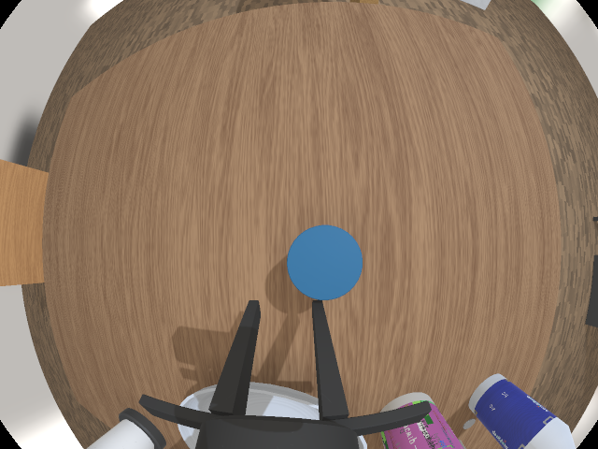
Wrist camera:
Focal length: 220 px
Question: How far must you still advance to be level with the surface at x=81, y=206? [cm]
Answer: 11cm

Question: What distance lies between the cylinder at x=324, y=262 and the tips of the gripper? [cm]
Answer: 4cm

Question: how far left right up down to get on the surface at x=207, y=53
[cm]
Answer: Left by 11cm, up by 24cm

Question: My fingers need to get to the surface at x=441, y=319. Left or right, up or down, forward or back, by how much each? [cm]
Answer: Right by 14cm, down by 4cm, forward by 1cm

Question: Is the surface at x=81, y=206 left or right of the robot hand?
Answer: Left

